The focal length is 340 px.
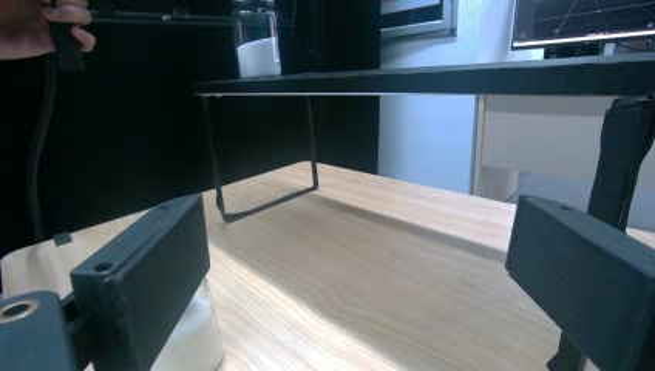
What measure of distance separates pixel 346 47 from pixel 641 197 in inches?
72.56

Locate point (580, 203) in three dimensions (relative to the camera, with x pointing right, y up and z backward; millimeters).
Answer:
(1420, -101, -1872)

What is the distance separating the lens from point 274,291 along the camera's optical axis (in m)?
0.364

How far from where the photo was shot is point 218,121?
1.462m

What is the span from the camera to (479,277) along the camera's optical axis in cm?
36.4

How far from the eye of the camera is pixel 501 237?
1.459 ft

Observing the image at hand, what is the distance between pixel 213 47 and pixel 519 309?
1.495 metres

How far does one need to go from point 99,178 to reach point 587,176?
1861 mm

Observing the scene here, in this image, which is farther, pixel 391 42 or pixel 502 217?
pixel 391 42

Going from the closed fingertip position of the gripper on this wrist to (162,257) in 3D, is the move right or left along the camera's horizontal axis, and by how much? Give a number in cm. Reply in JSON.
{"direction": "left", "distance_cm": 4.5}

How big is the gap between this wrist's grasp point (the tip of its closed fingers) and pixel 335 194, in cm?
53.3

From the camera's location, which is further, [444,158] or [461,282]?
[444,158]

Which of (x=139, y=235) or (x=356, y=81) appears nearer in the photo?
(x=139, y=235)

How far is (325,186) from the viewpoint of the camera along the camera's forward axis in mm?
698

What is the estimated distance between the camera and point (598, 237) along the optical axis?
0.232 feet

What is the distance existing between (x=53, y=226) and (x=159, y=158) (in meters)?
0.417

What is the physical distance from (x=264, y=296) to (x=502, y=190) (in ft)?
6.532

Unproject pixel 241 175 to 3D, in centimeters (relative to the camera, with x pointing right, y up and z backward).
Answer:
(-40.0, 4.6, -157.6)

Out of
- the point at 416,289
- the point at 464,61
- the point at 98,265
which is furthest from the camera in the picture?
the point at 464,61

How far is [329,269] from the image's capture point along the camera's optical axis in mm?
398

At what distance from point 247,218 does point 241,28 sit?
28.8cm

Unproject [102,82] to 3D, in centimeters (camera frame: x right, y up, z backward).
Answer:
(-79.1, 36.2, -117.5)

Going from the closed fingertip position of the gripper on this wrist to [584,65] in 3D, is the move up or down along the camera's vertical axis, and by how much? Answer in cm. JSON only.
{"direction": "up", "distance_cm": 6.5}

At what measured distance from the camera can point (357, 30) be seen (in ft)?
5.398

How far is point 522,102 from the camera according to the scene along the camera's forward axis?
1432 mm

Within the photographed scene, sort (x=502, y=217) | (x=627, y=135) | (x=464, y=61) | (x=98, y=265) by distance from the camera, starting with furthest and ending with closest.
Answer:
(x=464, y=61) → (x=502, y=217) → (x=627, y=135) → (x=98, y=265)

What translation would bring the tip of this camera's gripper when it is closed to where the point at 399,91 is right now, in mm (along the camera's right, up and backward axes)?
(47, 78, -146)
